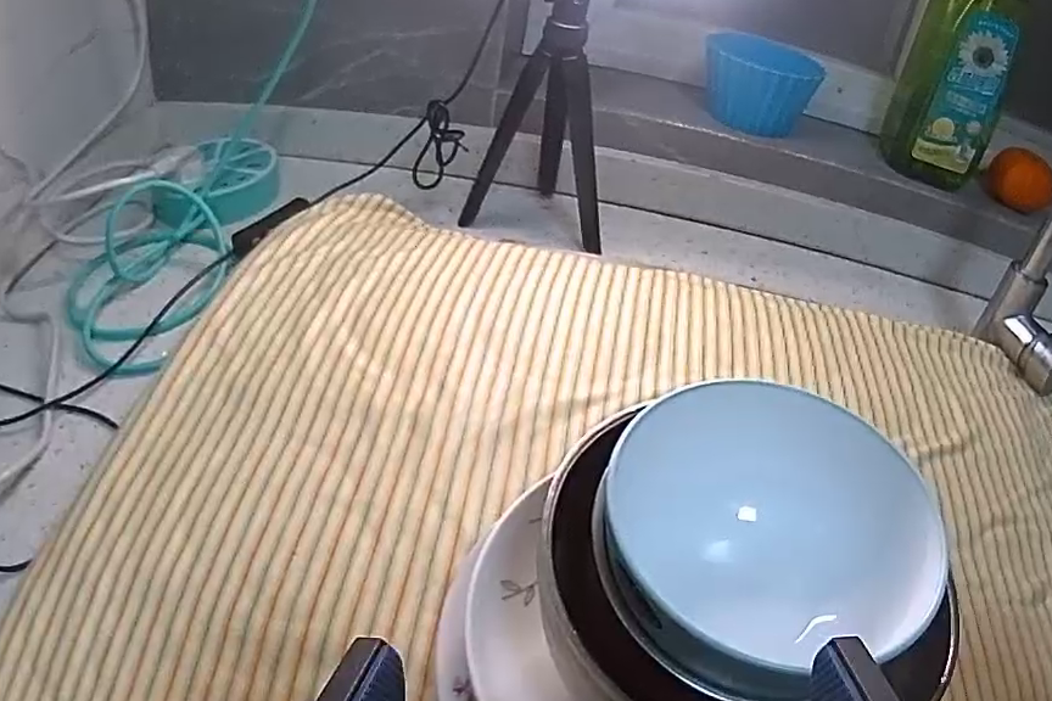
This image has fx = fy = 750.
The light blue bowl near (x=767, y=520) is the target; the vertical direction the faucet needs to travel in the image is down.
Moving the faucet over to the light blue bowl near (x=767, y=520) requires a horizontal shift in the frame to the left.
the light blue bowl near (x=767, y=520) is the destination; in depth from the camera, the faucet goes closer
